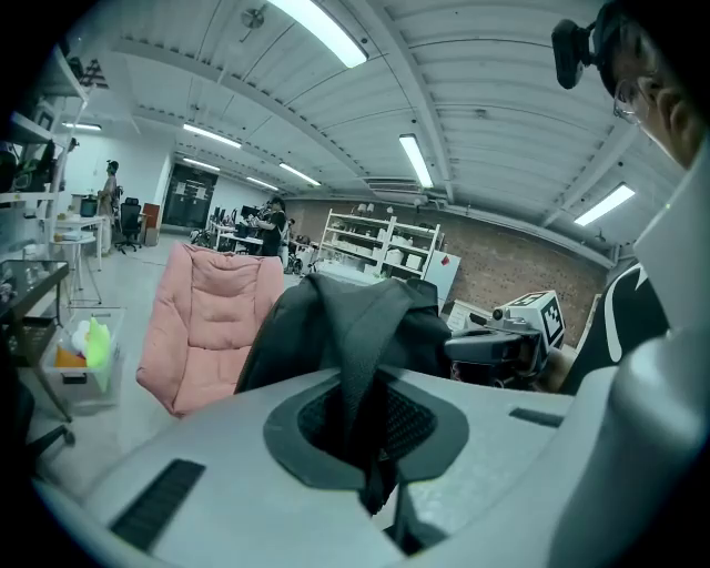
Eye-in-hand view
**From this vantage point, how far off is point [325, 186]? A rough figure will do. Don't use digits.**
Sixteen feet

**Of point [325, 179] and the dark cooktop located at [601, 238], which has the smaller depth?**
Dark cooktop not found

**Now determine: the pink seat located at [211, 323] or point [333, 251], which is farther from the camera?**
Point [333, 251]

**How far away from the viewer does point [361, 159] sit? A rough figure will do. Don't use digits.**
Ten feet

